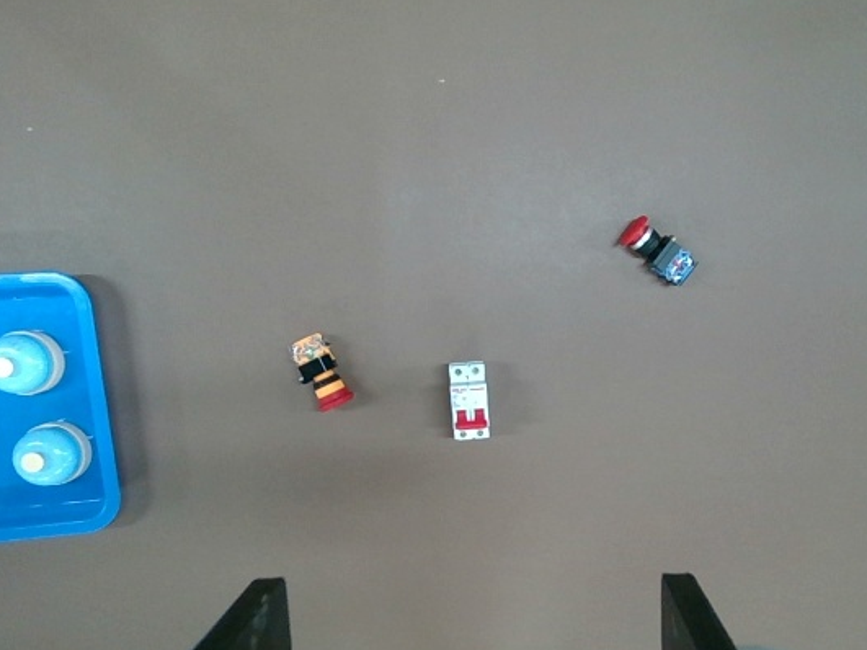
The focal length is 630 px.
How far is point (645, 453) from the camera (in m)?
0.71
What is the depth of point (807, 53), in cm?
67.2
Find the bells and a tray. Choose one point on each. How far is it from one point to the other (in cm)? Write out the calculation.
Bells: pixel (28, 365), depth ≈ 60.3 cm
Tray: pixel (90, 433), depth ≈ 64.9 cm
Offset in the image plane ≈ 7.7 cm
Depth offset = 64.9 − 60.3 = 4.6 cm
Total distance = √(offset in the image plane² + depth offset²) = √(7.7² + 4.6²) = 9.0 cm
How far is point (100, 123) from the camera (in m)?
0.62
